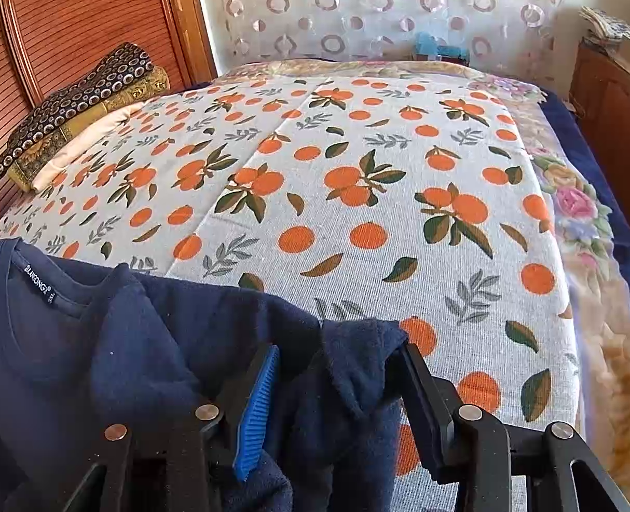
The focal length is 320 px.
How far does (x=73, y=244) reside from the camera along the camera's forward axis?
0.718ft

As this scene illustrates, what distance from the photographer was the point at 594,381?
292 mm

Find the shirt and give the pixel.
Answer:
(55, 343)

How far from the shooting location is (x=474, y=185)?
0.192m

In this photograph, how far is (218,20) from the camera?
1777 millimetres

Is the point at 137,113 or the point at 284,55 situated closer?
the point at 137,113

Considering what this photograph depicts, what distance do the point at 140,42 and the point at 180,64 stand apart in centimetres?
26.4

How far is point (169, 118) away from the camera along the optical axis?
350 mm

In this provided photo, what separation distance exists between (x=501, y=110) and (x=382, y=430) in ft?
1.018

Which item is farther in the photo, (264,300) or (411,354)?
(264,300)

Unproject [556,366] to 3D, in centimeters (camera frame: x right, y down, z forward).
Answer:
(10.8, 5.0, 11.0)

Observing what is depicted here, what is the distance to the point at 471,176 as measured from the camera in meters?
0.197

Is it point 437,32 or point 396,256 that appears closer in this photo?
point 396,256

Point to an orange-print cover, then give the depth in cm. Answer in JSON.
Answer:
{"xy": [366, 177], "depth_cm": 20.8}

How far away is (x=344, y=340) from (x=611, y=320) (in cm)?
51.5

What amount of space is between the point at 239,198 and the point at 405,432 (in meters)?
0.172

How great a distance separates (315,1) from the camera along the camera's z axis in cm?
153.7

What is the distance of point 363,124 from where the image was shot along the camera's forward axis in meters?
0.257

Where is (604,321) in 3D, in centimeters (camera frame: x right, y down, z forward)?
(44.9, 9.8, 34.4)
